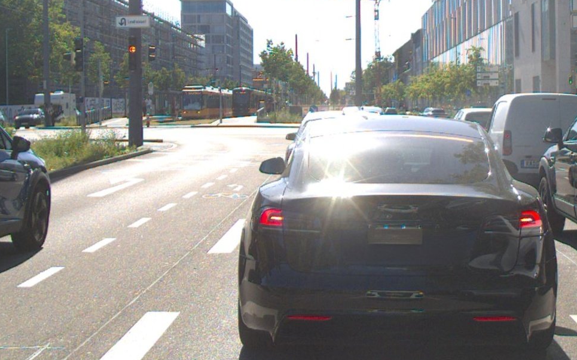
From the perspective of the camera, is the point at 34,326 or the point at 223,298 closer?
the point at 34,326

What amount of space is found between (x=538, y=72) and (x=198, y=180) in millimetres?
57493

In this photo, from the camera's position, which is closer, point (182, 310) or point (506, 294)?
point (506, 294)

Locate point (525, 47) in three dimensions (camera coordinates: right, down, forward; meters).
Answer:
(19.49, -10.37, 77.78)

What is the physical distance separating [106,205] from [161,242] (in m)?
4.09

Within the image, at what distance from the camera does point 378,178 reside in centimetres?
818

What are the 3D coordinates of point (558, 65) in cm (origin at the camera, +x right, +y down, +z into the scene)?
(1886, -756, 6594)

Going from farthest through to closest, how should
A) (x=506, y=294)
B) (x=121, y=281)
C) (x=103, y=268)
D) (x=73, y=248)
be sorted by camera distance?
(x=73, y=248) → (x=103, y=268) → (x=121, y=281) → (x=506, y=294)

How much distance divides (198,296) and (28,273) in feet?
6.77

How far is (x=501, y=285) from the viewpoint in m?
5.18

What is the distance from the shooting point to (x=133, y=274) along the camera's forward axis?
9.07 metres

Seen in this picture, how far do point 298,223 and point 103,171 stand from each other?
17.2 metres

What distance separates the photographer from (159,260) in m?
9.87

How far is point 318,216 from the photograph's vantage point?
214 inches

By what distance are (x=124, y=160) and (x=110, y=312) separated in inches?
732

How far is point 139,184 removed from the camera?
62.5 ft

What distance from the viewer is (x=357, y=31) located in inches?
2667

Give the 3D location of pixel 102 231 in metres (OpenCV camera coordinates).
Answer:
(-2.23, 0.58, 12.03)

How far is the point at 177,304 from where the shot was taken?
774 cm

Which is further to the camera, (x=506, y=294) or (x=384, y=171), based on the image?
(x=384, y=171)

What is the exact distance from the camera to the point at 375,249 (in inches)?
209

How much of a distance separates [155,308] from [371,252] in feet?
8.77

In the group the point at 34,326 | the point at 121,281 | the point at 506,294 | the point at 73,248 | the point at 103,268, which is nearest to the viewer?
the point at 506,294
